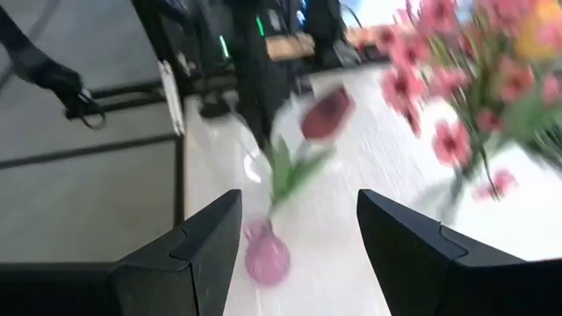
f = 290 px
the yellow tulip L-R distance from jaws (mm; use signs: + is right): 196
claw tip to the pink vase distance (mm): 326
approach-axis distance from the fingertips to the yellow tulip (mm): 154
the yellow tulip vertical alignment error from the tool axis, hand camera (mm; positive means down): -56
